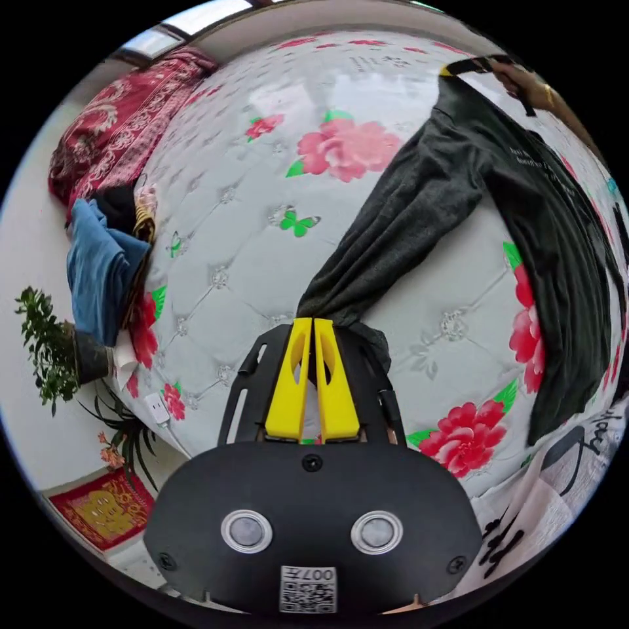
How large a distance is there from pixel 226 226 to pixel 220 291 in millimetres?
96

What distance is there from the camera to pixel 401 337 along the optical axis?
0.177 m

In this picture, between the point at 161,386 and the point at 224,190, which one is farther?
the point at 161,386

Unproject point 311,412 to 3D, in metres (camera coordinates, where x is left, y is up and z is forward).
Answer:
(0.008, -0.113, 0.205)

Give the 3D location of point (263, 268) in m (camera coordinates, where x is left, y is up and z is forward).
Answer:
(0.068, 0.061, 0.215)

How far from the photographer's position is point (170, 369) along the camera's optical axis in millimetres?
275

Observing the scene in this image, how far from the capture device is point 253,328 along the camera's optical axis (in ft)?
0.725

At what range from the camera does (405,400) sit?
0.579ft

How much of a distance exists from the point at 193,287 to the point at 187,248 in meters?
0.076

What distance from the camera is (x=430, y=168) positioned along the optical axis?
14.2 centimetres

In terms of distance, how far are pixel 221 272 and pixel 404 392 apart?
10.90 inches

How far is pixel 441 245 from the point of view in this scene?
0.530 ft

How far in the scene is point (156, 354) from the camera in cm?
28.7

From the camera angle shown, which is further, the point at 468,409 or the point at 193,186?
the point at 193,186

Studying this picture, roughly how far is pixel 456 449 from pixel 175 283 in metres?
0.494

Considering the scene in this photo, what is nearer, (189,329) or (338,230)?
(338,230)

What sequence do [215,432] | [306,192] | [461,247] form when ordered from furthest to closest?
[215,432] > [306,192] > [461,247]

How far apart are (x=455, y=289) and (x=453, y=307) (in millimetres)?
19

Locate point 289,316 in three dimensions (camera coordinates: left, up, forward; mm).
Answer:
(32, 2, 208)

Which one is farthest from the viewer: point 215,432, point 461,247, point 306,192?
point 215,432

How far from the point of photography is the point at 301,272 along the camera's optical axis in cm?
20.3

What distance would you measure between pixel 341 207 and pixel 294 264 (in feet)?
0.284

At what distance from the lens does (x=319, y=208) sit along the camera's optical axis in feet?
0.641
